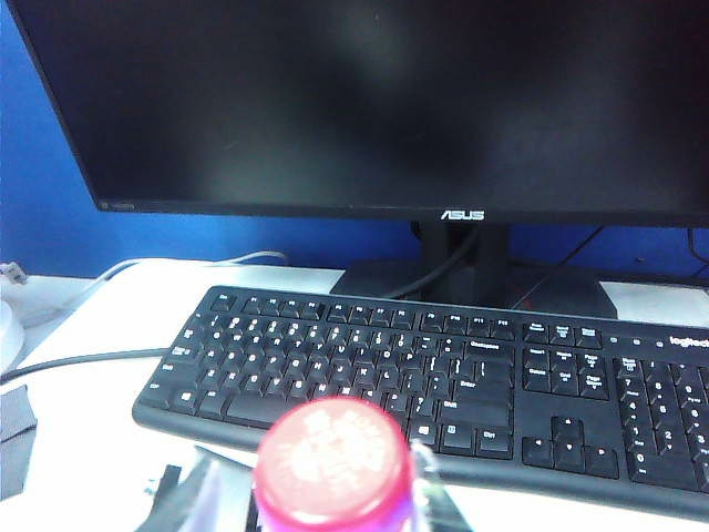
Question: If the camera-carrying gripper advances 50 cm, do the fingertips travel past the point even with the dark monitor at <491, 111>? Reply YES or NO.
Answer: YES

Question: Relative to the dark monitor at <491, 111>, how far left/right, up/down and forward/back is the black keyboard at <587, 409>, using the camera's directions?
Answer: 7.5 cm right, 19.6 cm down, 3.4 cm forward

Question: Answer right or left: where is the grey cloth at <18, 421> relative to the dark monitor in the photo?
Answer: left

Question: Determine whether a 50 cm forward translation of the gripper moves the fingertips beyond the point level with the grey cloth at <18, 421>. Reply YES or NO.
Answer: YES

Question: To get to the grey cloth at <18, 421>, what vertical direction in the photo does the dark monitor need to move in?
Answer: down

